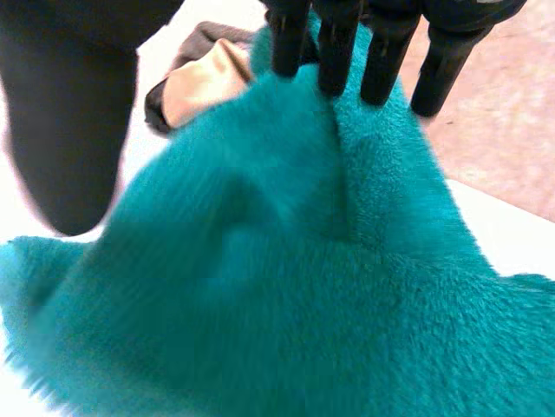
Q: How far into the scene is the point at (500,26), counting from the camera?
A: Roughly 0.580 meters.
Q: Please tell me the depth of the point at (470,106) as seen from the camera.
A: Looks like 0.631 meters.
Q: Depth order question: does the point at (419,43) come after the point at (515,56) going away from the camera? Reply YES or NO.
A: YES
